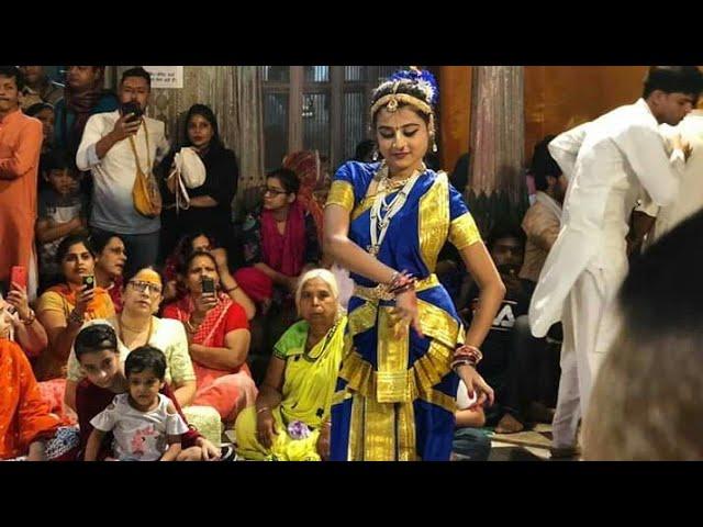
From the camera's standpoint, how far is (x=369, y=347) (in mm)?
2879

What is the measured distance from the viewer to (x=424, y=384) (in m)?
2.86

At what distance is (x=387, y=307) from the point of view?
282cm

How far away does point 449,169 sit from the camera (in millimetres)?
3461

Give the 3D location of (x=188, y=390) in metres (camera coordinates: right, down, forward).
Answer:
(-0.54, 0.42, 3.61)

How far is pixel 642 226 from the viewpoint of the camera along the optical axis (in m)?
3.30

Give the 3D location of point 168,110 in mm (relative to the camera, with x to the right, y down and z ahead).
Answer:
(-605, -507, 3637)

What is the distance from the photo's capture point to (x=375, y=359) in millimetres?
2867

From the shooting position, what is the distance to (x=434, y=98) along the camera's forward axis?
2.96 metres

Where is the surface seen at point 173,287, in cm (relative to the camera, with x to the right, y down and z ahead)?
(-60, 8, 367)

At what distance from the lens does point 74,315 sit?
12.0ft

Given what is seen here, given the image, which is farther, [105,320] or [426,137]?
[105,320]

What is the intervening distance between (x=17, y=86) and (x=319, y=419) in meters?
1.48

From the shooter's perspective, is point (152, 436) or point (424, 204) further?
point (152, 436)

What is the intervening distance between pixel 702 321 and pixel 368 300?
2.50m

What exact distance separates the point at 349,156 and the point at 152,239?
0.74 meters

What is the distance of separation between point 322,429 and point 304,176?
82 cm

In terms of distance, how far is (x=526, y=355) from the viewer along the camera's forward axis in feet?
11.6

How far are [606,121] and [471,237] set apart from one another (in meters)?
0.78

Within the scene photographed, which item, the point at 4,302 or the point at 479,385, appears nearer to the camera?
the point at 479,385

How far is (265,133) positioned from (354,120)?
32cm
